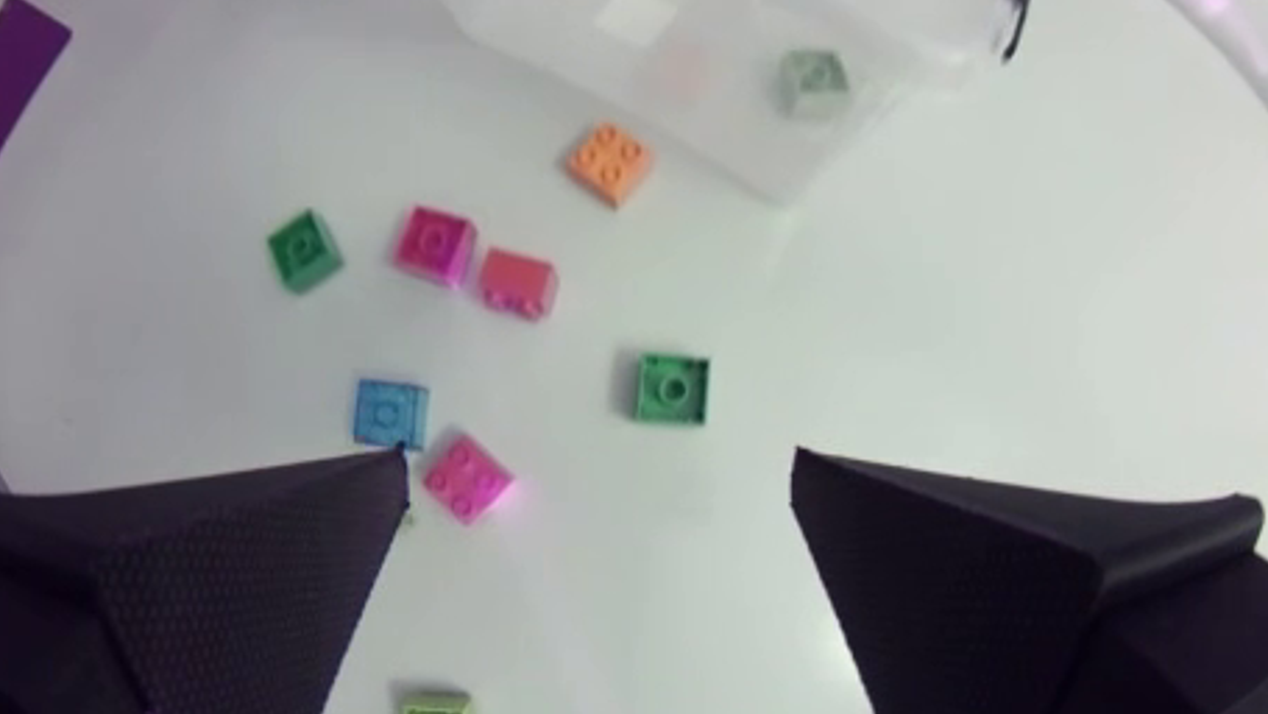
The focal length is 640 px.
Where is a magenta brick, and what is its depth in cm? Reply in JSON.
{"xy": [469, 478], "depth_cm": 27.8}
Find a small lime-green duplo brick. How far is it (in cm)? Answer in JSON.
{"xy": [438, 712], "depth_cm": 25.7}
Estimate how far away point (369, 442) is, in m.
0.285
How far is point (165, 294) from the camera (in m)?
0.325
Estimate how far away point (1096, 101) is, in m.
0.340
